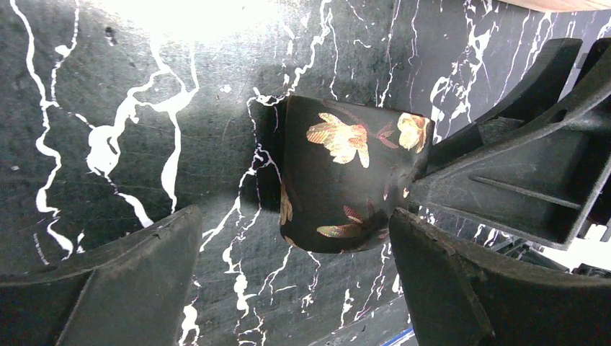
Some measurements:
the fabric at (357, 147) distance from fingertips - 4 cm
